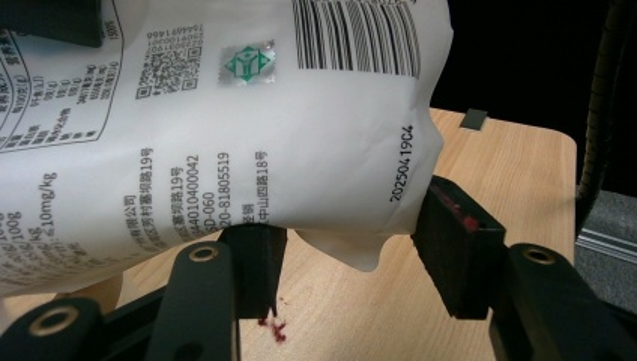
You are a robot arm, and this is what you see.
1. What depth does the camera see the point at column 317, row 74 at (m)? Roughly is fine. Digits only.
0.07
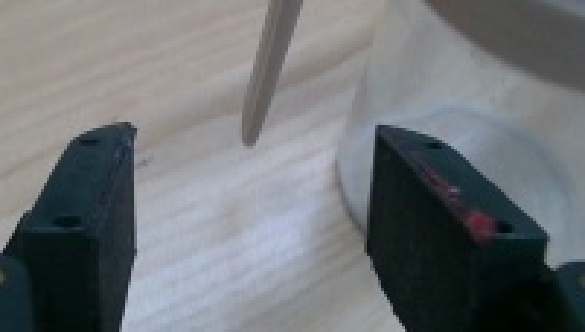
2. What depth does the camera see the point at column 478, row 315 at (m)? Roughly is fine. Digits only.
0.08
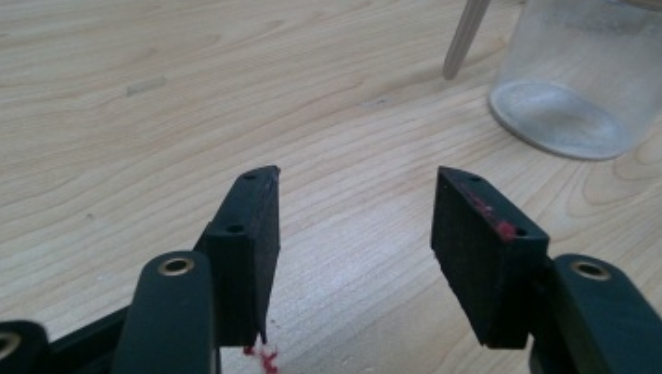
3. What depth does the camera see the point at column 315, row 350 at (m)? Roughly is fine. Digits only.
0.13
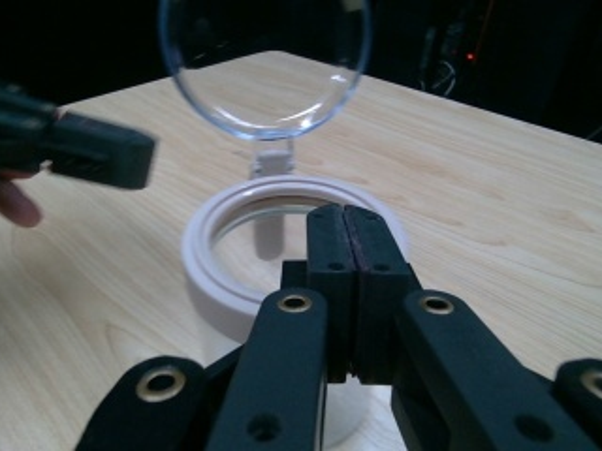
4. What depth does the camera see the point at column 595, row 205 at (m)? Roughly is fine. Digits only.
0.33
